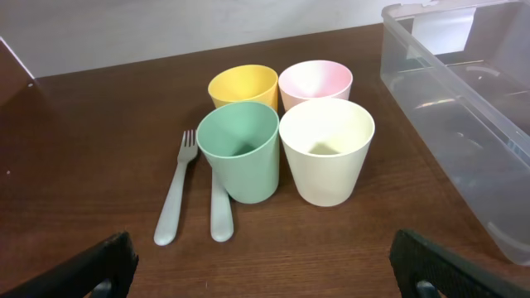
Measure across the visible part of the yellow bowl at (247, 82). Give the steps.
Actual size: about 7.9 cm
Opposite edges: (210, 84), (277, 88)
Size in the image = sqrt((277 - 210)^2 + (88 - 84)^2) = 67 px
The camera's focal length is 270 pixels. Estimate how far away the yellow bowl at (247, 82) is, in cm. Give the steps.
Distance = focal length * actual size / size in the image = 270 * 7.9 / 67 = 31.8 cm
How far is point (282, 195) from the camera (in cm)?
28.3
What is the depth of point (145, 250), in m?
0.261
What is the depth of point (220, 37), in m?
0.578
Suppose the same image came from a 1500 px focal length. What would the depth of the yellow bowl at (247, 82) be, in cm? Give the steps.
Distance = focal length * actual size / size in the image = 1500 * 7.9 / 67 = 176.9 cm
